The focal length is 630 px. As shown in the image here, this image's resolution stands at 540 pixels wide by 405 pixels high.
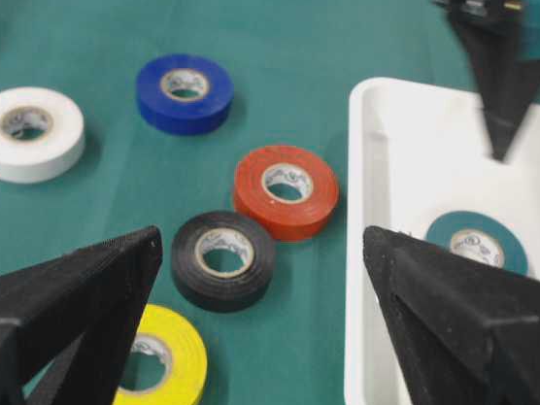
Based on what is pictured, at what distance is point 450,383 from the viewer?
11.8 cm

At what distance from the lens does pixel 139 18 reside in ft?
1.79

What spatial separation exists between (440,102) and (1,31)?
349 millimetres

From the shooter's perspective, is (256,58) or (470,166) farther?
(256,58)

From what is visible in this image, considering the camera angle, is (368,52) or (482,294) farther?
(368,52)

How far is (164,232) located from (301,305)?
0.10m

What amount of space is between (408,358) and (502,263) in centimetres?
30.7

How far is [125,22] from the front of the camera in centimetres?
53.9

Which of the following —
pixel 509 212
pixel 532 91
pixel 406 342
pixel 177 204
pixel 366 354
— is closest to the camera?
pixel 406 342

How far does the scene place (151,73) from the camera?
478 mm

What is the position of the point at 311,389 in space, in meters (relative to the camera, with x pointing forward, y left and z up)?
(0.356, -0.023, -0.107)

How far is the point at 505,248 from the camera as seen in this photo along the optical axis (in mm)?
416

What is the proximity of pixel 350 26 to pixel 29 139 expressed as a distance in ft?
0.99

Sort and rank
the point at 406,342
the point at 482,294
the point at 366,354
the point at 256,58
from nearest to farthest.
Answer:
the point at 482,294, the point at 406,342, the point at 366,354, the point at 256,58

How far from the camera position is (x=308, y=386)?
0.36 metres

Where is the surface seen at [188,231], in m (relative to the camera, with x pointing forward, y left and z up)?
(0.394, 0.051, -0.018)

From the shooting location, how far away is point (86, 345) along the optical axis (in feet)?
0.41

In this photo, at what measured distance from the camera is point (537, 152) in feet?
1.64

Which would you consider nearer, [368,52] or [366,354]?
[366,354]

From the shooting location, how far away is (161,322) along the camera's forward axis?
1.150ft

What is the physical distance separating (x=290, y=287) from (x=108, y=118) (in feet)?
0.62

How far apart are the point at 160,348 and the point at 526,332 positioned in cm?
28.5

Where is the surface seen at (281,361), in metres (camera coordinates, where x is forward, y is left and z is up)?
(0.365, -0.006, -0.093)
